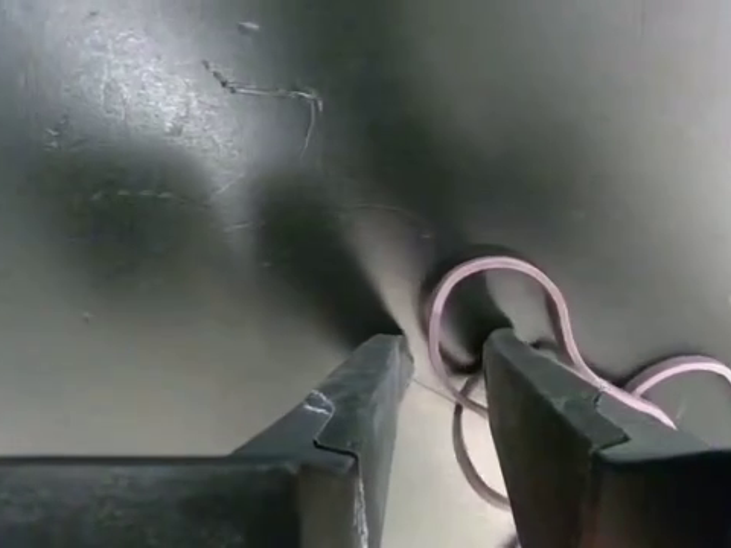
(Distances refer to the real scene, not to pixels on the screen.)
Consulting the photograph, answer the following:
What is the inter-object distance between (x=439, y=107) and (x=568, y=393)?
6.1 centimetres

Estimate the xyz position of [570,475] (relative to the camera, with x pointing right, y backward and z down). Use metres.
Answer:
(0.027, -0.063, 0.026)

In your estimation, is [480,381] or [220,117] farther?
[480,381]

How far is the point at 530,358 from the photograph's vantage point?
8.5 centimetres

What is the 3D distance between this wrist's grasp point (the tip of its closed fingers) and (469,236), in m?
0.03

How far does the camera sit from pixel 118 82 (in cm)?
9.4

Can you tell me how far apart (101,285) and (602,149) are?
0.11 meters

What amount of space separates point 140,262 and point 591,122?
0.10m

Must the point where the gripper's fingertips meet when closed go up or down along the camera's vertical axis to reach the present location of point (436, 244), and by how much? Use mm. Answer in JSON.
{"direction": "up", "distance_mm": 25}

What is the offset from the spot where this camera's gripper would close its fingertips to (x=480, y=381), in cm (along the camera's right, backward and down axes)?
(1.0, -1.6, 0.9)

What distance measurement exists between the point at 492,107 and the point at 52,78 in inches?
3.26

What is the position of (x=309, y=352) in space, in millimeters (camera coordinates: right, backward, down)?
(-13, -118, 18)

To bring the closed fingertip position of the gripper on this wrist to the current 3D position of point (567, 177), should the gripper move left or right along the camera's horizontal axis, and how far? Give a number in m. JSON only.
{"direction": "right", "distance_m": 0.026}

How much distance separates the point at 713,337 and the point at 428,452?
84 mm

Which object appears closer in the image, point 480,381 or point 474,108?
point 474,108

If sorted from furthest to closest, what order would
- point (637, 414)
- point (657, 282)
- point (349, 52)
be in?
point (657, 282), point (349, 52), point (637, 414)

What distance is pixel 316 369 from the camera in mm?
120

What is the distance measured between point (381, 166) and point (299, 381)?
0.06 meters

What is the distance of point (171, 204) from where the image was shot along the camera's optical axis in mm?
103

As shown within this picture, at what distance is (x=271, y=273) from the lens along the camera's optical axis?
0.362 feet

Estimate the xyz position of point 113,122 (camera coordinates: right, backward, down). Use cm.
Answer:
(-4.7, -9.7, -2.9)

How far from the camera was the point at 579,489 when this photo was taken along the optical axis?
6.0cm

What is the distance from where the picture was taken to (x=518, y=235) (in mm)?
112

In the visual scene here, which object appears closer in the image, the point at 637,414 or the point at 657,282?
the point at 637,414

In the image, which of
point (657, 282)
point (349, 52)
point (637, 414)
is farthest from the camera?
point (657, 282)

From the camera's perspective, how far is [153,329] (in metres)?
0.11

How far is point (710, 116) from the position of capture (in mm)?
105
